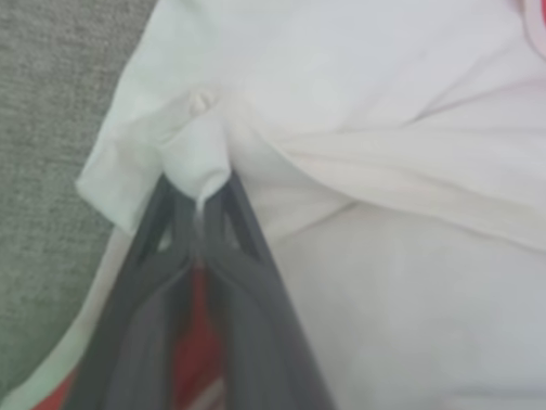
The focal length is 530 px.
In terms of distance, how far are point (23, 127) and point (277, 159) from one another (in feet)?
0.16

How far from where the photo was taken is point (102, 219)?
9.9cm

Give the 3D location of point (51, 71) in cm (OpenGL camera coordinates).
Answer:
(-4.1, 2.5, -9.3)

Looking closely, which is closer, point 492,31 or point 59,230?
point 59,230

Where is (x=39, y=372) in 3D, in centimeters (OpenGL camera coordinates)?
(-4.3, -3.1, -9.7)

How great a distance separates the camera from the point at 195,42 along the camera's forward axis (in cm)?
10.1

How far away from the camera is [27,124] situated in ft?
0.30

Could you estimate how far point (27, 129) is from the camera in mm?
93

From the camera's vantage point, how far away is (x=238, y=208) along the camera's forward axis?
89 millimetres

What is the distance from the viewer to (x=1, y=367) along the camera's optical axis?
9.5cm

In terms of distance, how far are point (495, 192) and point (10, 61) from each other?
10.4 centimetres

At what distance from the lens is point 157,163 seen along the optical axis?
0.10 meters

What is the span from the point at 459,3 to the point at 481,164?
0.04 metres

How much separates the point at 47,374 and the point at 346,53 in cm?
8.5

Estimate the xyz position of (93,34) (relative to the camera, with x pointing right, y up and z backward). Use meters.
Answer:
(-0.034, 0.032, -0.095)

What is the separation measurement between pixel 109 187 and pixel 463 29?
84mm

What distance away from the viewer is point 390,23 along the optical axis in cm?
11.3

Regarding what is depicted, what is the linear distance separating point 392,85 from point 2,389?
9.7 centimetres

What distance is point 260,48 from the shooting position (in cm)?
10.4

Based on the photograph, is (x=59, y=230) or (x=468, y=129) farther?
(x=468, y=129)
